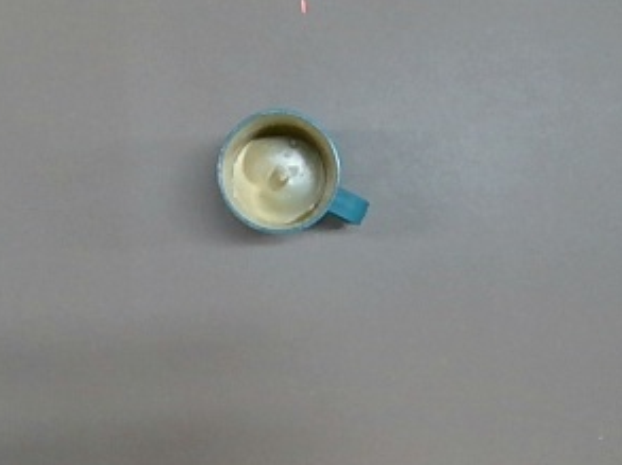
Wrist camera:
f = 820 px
> Estimate the camera's range to pixel (415, 30). (Unit: inches)
About 25.3 in
> Estimate the camera's range to pixel (359, 164). (Unit: inches)
About 25.3 in
> Estimate the camera's range to pixel (187, 7). (Unit: inches)
About 25.1 in
